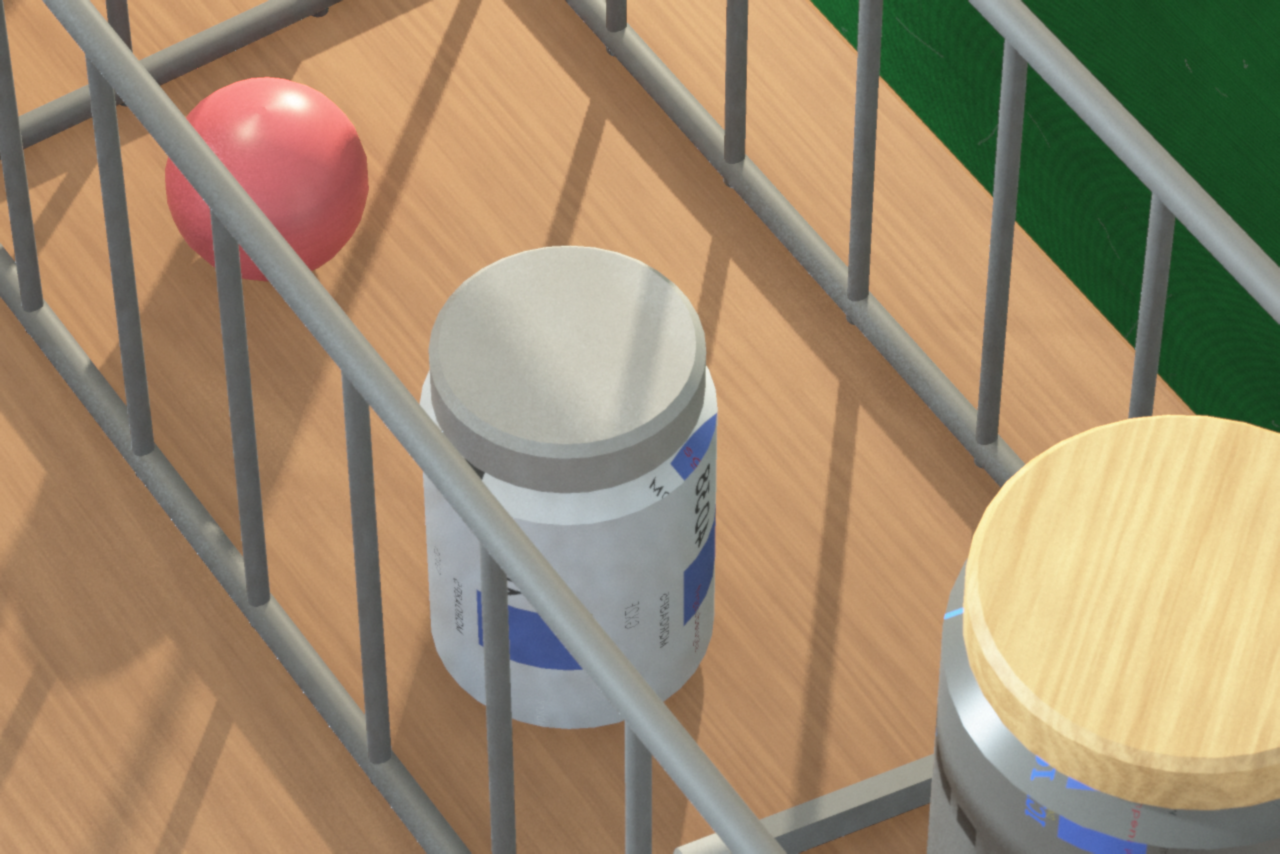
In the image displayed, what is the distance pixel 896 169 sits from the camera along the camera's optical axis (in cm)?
122.0

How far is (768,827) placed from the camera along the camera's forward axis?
1093 mm

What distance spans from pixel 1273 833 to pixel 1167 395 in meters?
0.25

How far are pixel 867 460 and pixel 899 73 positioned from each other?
2.278 feet

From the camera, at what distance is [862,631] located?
3.731ft

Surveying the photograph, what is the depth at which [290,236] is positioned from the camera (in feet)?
3.84

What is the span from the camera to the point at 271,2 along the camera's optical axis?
1.24m

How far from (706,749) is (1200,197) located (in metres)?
0.17

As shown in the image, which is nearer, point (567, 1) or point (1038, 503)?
point (1038, 503)

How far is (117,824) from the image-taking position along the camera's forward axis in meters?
1.11

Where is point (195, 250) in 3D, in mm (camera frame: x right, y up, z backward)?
(-98, 39, -1184)

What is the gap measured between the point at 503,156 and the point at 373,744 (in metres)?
0.18

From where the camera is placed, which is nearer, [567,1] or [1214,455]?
[1214,455]

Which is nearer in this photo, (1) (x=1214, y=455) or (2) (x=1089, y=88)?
(1) (x=1214, y=455)

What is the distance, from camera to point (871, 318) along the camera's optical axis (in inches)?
46.52

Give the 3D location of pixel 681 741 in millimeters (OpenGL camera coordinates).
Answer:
(7, -55, -946)

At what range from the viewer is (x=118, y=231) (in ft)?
3.61
